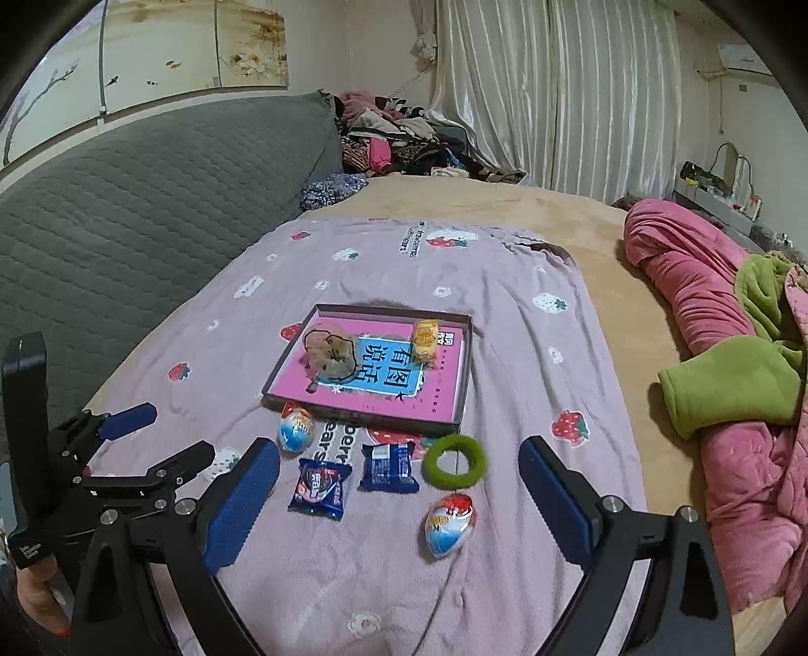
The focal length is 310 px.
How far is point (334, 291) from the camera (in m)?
0.668
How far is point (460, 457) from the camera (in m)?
0.380
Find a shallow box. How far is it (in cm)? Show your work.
Position in the image: (466, 354)
Opposite edges: (281, 355), (468, 378)
Span in pixels = sqrt((468 - 281)^2 + (378 - 355)^2) = 188 px
Actual span ≈ 31.9 cm
Distance from the camera = focal length * actual span / span in pixels = 310 * 31.9 / 188 = 52.6 cm
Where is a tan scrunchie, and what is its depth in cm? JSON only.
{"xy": [331, 354], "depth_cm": 49.7}
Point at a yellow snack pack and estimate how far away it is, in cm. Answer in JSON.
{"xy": [424, 339], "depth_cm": 50.7}
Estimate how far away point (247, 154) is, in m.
0.901
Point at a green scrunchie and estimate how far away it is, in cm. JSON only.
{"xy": [454, 460], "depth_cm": 38.1}
